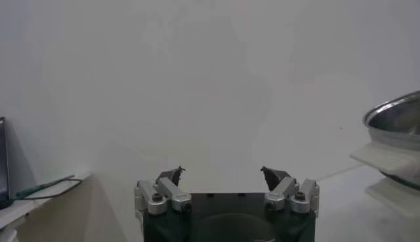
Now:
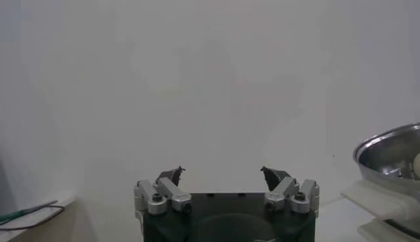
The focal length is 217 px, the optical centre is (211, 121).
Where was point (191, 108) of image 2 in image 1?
[200, 83]
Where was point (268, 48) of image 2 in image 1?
[277, 19]
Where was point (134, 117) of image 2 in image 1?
[143, 93]
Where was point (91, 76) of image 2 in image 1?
[100, 53]
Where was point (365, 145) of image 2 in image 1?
[376, 111]
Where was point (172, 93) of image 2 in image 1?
[180, 68]
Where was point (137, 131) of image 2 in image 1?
[147, 108]
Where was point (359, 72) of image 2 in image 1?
[371, 43]
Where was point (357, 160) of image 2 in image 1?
[367, 123]
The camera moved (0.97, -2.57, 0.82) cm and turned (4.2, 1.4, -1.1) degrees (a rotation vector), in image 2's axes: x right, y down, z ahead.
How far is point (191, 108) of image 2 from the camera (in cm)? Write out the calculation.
Same point in image 1: (200, 83)
Lens distortion: small
With the camera's turn undone = (200, 83) rotated by (-4.2, -1.4, 1.1) degrees = (195, 99)
Disparity in y = 99 - 108 = -9 px, too small to triangulate
Estimated depth: about 60.2 cm
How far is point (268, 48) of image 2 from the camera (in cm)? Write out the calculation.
Same point in image 1: (277, 19)
Lens distortion: small
With the camera's turn undone = (277, 19) rotated by (-4.2, -1.4, 1.1) degrees = (271, 40)
Disparity in y = 40 - 48 = -8 px, too small to triangulate
Estimated depth: about 60.2 cm
